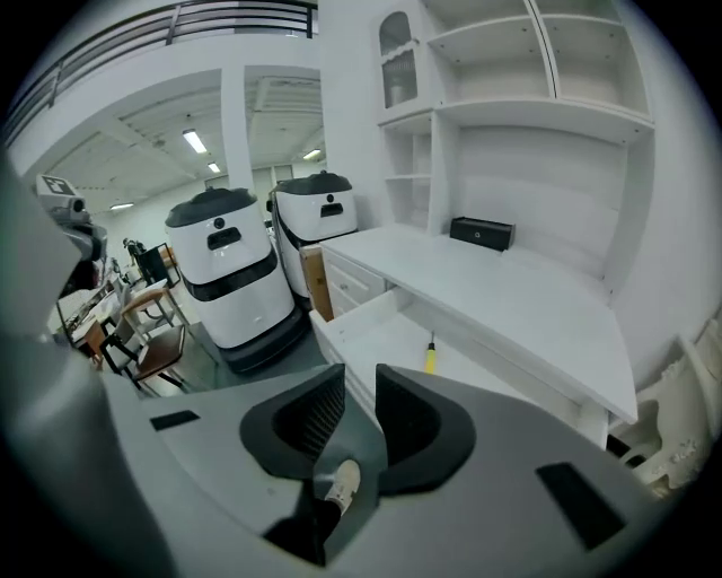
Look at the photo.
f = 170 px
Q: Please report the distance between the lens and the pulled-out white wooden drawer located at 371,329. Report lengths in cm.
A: It's about 41.3 cm away.
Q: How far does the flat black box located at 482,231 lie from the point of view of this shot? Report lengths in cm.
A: 52.3 cm or so.
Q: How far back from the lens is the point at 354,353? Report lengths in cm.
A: Around 35.8 cm.
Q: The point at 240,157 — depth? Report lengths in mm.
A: About 1023 mm.
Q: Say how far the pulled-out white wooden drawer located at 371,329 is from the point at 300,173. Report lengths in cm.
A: 508.7 cm or so.
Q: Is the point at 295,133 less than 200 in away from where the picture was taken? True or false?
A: true
